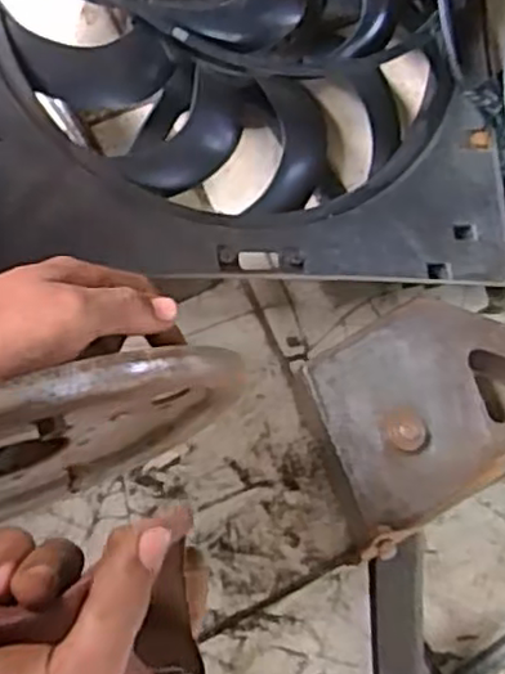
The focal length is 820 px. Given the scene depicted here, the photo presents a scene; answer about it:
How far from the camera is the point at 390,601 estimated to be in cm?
58.8

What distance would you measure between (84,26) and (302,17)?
0.199m

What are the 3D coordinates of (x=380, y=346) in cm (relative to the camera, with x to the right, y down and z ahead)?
(9.4, 0.6, 61.7)

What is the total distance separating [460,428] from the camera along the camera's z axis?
60.2 centimetres

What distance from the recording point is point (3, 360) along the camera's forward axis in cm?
33.4

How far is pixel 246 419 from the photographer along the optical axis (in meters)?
0.655

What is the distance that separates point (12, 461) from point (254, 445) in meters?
0.207

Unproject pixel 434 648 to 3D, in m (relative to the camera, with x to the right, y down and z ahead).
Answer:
(0.132, 0.226, 0.646)

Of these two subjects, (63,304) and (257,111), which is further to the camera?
(257,111)

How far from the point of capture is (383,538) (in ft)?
1.844

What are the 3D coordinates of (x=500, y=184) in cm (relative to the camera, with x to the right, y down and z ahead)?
(19.6, -12.2, 65.4)

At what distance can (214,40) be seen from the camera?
1.891 feet

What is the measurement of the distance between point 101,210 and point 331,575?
1.053ft

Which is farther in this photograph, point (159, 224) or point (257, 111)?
point (257, 111)

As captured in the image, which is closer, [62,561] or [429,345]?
[62,561]

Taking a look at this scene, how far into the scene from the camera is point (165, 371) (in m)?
0.387

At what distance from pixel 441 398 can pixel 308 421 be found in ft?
0.350

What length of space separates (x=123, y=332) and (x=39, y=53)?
1.009 feet

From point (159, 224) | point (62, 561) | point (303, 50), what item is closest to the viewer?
point (62, 561)

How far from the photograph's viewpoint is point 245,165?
27.05 inches

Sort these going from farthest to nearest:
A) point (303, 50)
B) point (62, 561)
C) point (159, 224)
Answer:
point (303, 50) → point (159, 224) → point (62, 561)

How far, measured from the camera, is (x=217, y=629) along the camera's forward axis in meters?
0.630

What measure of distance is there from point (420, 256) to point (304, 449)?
0.174 meters
